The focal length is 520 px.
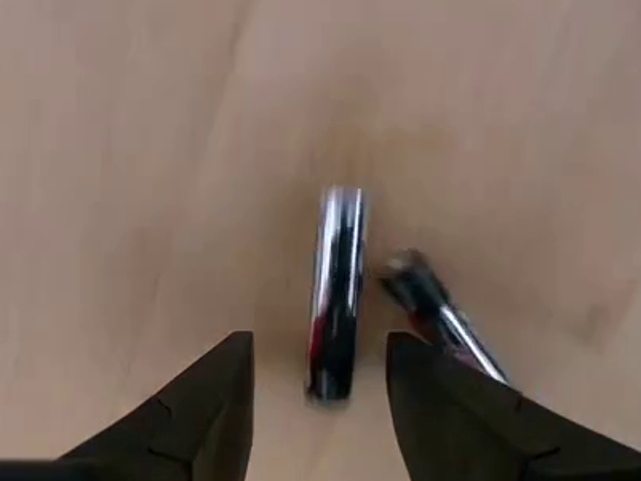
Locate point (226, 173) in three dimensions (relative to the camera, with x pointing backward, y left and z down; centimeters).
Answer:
(-10.4, 1.9, -1.3)

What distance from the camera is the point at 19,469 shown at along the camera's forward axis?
0.106ft

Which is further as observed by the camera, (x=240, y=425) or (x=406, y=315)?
(x=406, y=315)

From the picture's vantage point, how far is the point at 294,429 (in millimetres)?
112

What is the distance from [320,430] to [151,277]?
1.96 inches

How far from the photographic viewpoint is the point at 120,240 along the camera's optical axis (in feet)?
0.34

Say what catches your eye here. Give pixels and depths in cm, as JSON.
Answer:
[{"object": "silvery battery", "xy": [334, 296], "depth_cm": 10.2}]

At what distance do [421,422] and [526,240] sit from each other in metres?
0.04

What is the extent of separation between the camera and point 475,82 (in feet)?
0.34

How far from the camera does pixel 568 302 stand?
11.0 cm

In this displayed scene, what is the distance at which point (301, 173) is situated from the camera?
0.342ft

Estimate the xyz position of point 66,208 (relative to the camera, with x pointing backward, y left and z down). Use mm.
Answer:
(-104, 53, -7)

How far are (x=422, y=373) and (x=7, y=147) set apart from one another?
0.09 meters

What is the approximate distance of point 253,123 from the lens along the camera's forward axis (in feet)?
0.34

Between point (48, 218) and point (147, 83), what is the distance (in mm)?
35

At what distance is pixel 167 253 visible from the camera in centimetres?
10.6

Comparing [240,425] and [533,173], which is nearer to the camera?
[240,425]
